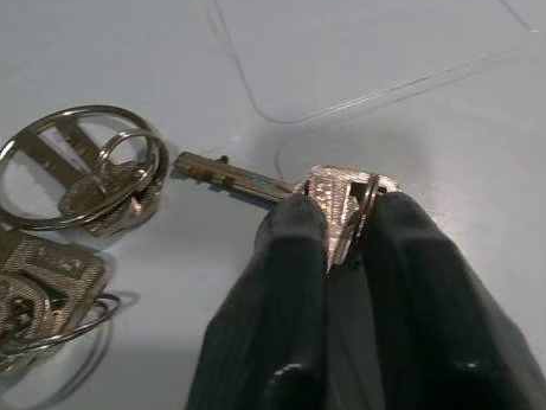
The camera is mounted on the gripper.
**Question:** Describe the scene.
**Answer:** Several metal keys with rings lie on a smooth, pale surface with faint raised or grooved lines. Two dark gripper fingers reach in from the bottom, at the head of one key. The other keys and rings are grouped on the left.

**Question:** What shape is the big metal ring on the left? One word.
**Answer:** Round

**Question:** Work out how far the keys near <56, 269> is from the camera's viewpoint. Use a full sentence.
**Answer:** The distance from the camera to the keys near <56, 269> is 10.3 centimetres.

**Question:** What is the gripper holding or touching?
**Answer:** The head of a metal key

